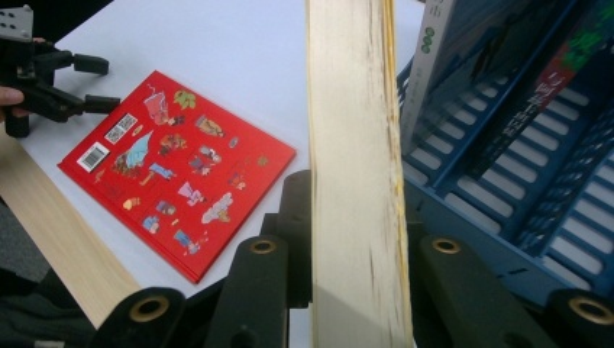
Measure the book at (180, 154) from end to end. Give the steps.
Physical size ≈ 17.4 cm
Opposite edges: (126, 225), (218, 106)
Size in the image = √((218 - 126)² + (225 - 106)²) = 150 px
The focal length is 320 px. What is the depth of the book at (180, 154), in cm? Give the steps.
Depth = focal length × physical size / size in the image = 320 × 17.4 / 150 = 37.1 cm
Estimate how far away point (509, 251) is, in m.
0.217
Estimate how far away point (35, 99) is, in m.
0.359
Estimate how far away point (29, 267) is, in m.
1.039
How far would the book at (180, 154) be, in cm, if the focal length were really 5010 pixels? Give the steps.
Depth = focal length × physical size / size in the image = 5010 × 17.4 / 150 = 581.2 cm
